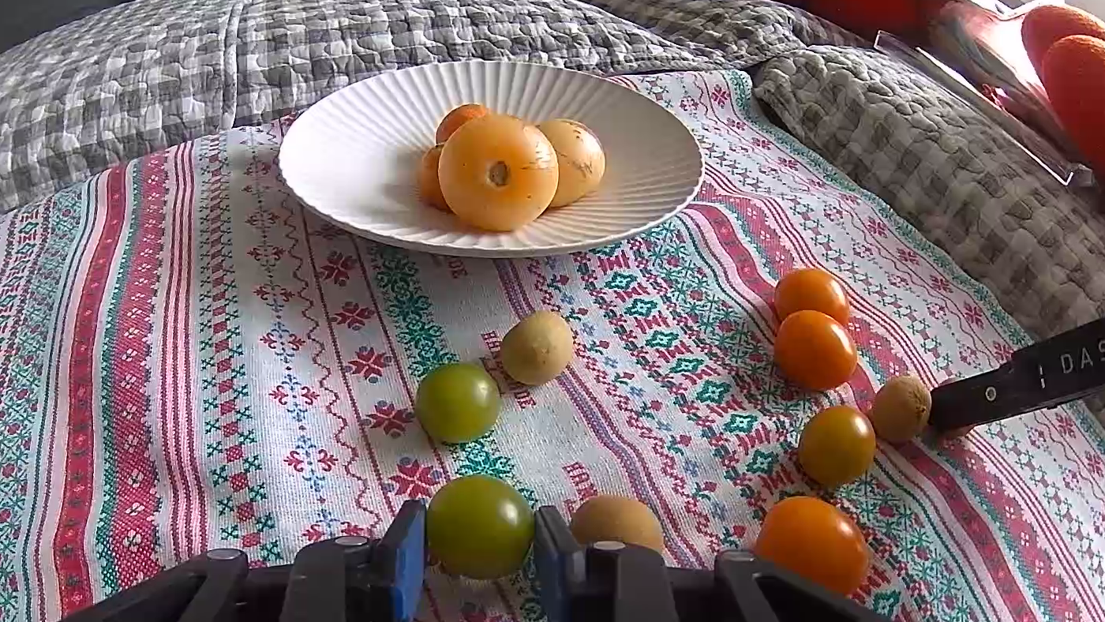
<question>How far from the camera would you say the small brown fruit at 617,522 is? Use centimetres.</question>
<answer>Somewhere near 15.9 centimetres.</answer>
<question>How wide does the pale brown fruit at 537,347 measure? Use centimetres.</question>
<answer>Approximately 2.8 centimetres.</answer>
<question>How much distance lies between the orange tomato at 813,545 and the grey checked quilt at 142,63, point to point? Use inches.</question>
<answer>Approximately 18.8 inches.</answer>
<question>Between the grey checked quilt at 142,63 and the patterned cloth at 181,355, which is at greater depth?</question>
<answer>The farther one is the grey checked quilt.</answer>
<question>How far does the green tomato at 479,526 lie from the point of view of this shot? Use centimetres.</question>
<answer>I'd estimate 13.9 centimetres.</answer>
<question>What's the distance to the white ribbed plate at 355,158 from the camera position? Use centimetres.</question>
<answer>28.8 centimetres, roughly.</answer>
